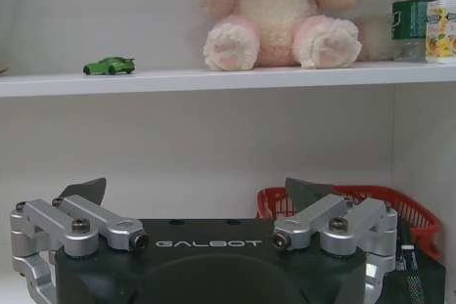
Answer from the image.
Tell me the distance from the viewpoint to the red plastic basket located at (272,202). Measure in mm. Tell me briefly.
Maybe 700 mm.
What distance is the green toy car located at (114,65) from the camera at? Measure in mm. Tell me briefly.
Roughly 527 mm.
